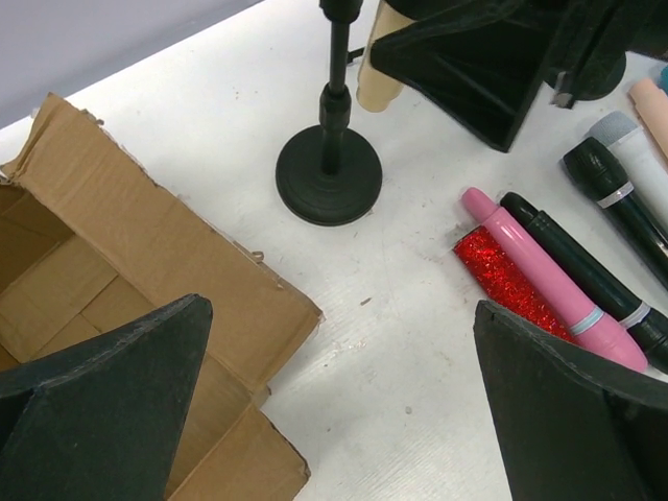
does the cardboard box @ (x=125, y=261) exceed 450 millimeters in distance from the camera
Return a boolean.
false
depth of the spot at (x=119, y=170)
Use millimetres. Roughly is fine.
approximately 302 millimeters
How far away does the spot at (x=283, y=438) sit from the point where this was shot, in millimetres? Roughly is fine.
approximately 259 millimeters
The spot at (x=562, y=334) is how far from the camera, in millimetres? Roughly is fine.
approximately 418 millimeters
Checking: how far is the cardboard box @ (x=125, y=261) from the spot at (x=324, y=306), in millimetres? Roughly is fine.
approximately 195 millimeters
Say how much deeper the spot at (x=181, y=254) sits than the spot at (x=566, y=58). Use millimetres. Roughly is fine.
approximately 136 millimeters
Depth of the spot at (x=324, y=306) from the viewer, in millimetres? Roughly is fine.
approximately 442 millimeters
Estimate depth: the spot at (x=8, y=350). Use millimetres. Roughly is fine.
approximately 412 millimeters
